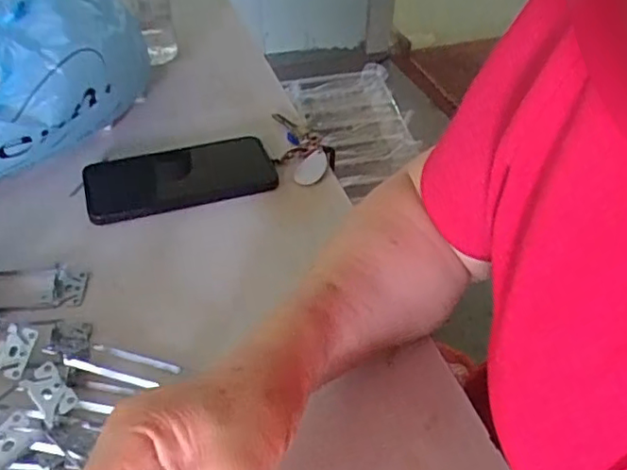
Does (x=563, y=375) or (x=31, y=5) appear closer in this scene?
(x=563, y=375)

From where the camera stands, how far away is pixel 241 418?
0.855ft

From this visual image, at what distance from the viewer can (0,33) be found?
472 millimetres

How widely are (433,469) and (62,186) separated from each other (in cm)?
39.6

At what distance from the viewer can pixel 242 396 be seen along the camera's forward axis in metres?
0.268

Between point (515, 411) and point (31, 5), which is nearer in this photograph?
point (515, 411)

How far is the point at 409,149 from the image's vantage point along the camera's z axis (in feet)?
3.223

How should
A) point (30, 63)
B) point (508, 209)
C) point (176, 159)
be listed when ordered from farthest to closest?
point (176, 159)
point (30, 63)
point (508, 209)

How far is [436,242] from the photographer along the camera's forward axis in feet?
1.394

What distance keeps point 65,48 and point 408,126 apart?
2.244 feet

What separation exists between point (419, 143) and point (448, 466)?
0.684 meters

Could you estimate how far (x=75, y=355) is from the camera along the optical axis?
387 mm

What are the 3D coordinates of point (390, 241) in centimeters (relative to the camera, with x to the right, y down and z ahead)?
(5.2, 0.4, 39.9)

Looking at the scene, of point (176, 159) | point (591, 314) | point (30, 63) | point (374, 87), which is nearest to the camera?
point (591, 314)

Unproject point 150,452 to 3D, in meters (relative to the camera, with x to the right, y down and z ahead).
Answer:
(-0.067, 0.090, 0.244)

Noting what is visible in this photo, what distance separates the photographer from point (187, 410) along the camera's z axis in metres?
0.256

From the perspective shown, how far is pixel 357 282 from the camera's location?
1.206 feet

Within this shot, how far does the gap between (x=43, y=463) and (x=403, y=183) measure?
0.301 metres

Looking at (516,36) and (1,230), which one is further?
(1,230)

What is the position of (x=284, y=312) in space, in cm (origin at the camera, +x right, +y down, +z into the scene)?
(-1.6, 4.4, 33.2)

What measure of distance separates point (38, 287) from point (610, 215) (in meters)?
0.394

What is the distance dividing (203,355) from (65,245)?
17.1 centimetres

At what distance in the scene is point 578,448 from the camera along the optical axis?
251 mm
